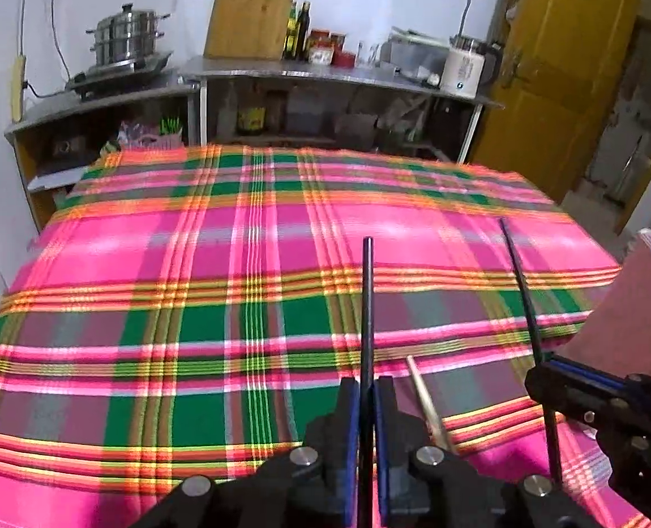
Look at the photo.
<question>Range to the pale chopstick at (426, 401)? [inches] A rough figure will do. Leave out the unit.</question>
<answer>8</answer>
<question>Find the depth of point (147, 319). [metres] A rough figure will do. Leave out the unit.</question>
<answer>0.24</answer>
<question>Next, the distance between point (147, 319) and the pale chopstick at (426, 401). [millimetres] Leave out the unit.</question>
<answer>210</answer>
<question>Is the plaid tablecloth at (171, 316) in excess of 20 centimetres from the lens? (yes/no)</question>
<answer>Yes.</answer>
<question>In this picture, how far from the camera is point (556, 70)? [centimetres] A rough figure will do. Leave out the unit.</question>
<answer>115</answer>
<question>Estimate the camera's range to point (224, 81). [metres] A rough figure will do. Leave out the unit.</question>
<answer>1.17</answer>
